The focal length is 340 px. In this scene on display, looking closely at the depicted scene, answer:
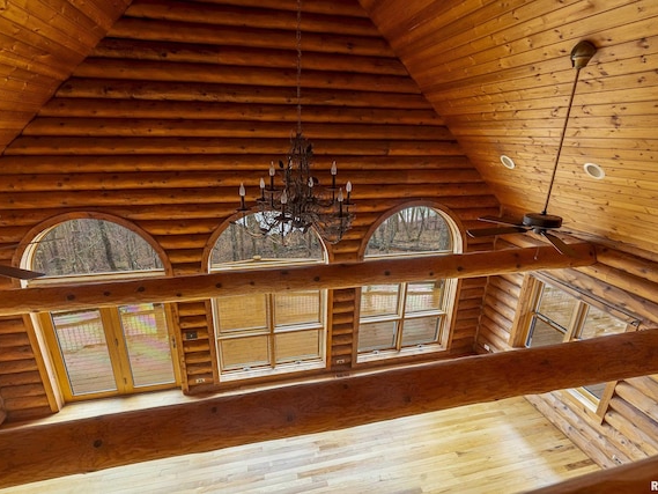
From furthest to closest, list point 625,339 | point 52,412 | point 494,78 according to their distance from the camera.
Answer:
1. point 52,412
2. point 494,78
3. point 625,339

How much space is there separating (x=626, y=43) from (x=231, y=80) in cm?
356

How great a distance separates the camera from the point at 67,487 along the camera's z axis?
4062mm

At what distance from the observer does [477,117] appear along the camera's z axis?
4.16 metres

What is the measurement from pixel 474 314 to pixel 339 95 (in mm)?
4521

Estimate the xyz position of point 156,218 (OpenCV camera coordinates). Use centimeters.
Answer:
(-230, -39, 447)

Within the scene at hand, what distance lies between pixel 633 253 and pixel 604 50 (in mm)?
2588

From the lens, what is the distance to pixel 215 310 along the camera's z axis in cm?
530

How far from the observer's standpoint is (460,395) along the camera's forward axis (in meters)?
2.16

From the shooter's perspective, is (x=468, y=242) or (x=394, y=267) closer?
(x=394, y=267)

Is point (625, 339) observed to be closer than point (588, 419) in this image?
Yes

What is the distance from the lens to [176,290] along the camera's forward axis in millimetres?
3587

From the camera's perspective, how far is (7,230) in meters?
4.13

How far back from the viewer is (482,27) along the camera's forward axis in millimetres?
2973

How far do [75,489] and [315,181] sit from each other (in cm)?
472

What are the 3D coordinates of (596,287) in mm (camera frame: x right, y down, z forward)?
(3360, 510, 4397)

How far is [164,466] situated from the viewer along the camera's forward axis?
4325 millimetres

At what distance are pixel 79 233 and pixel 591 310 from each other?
7062 millimetres

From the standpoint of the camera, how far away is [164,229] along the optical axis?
14.9ft

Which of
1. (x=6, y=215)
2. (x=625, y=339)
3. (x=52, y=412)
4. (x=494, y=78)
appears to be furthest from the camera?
(x=52, y=412)

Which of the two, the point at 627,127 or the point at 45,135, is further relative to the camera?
the point at 45,135

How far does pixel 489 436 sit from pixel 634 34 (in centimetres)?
481

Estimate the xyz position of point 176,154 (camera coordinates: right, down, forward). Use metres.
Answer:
(-1.95, -1.18, 4.29)
